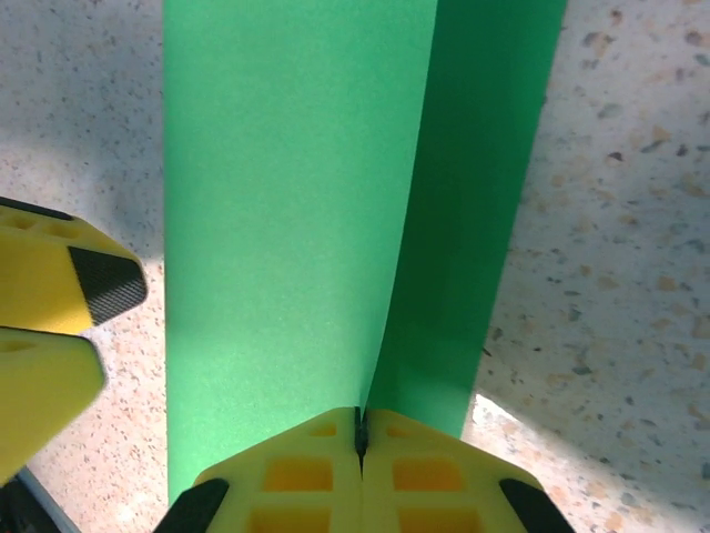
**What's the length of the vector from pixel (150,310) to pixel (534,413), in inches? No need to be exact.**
6 inches.

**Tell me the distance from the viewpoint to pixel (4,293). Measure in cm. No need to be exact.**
13 centimetres.

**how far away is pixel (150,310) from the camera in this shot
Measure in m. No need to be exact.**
0.19 metres.

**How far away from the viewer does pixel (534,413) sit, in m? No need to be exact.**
0.10 metres.

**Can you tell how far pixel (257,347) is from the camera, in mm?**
134 millimetres.

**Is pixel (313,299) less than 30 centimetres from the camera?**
Yes.

